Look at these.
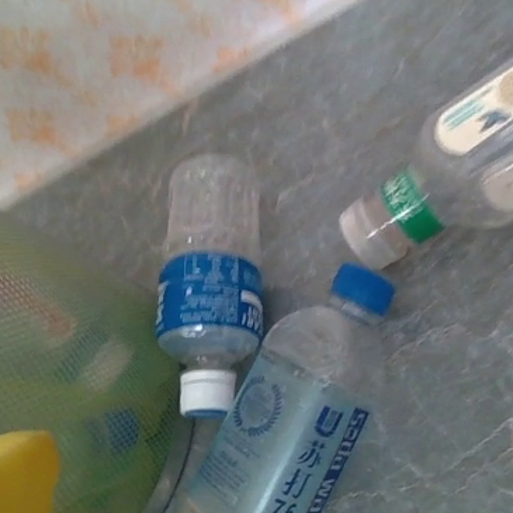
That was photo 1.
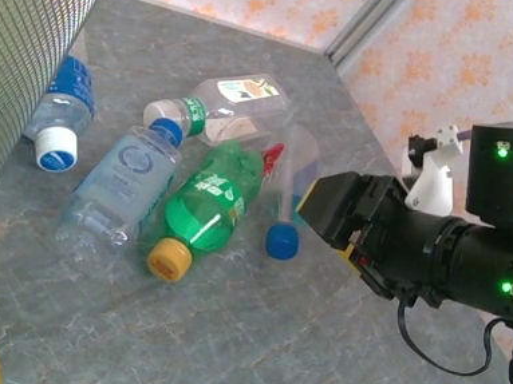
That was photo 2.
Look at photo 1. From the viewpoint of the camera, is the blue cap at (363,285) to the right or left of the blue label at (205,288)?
right

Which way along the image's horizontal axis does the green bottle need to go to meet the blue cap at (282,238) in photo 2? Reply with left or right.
right

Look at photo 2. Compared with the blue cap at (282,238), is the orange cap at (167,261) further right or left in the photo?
left

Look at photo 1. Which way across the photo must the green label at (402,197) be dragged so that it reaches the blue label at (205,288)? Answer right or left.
left

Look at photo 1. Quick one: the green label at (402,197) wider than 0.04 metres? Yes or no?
no

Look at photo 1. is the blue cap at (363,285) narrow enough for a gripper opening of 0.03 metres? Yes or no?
yes

